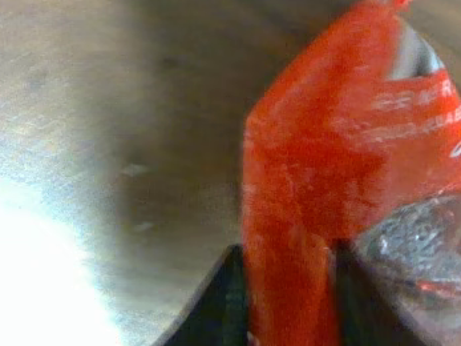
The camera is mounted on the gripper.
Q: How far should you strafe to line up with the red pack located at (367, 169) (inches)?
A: 1.0 inches to the right
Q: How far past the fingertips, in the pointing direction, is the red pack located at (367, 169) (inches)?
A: Roughly 1.8 inches
